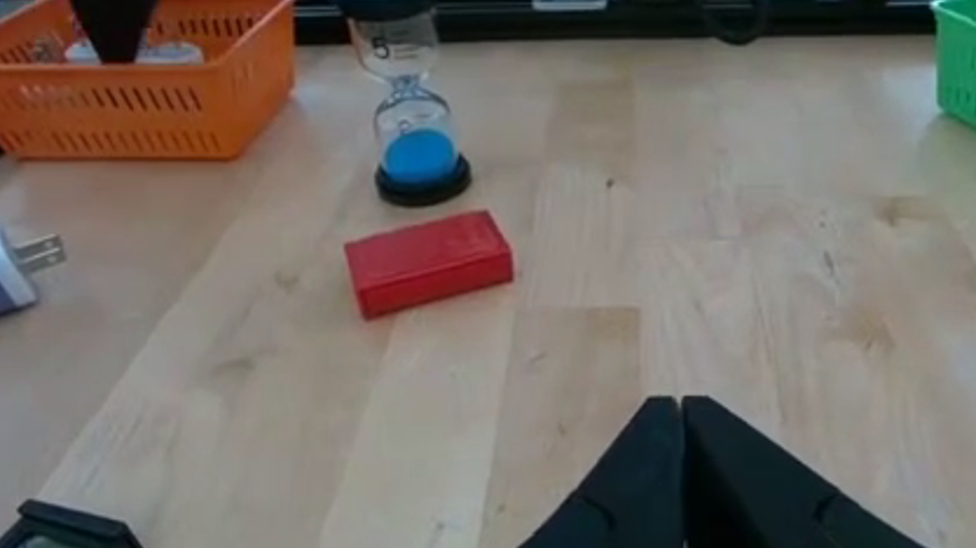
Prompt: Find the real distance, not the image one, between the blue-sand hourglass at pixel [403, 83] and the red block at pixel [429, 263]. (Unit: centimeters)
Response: 9.1

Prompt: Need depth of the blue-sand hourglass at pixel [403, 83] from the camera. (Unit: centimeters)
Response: 33.3

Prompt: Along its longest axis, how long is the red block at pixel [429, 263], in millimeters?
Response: 62

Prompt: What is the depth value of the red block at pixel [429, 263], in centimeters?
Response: 29.6

